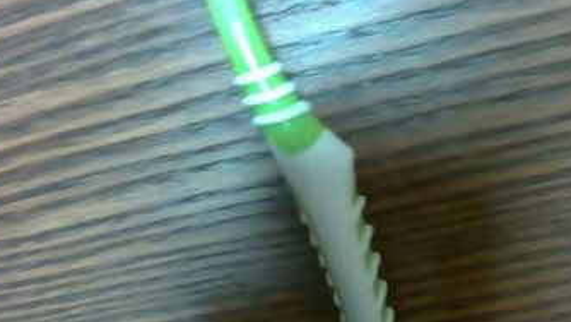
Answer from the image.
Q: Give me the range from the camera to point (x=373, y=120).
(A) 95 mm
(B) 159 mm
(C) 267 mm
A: A
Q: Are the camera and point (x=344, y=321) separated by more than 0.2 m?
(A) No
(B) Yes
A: A
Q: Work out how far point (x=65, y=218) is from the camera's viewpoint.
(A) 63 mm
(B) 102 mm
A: B
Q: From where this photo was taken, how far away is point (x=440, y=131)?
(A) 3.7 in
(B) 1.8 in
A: A
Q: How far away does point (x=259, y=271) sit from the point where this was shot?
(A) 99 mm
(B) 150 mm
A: A
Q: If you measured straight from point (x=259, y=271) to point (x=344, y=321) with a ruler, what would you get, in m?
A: 0.017 m
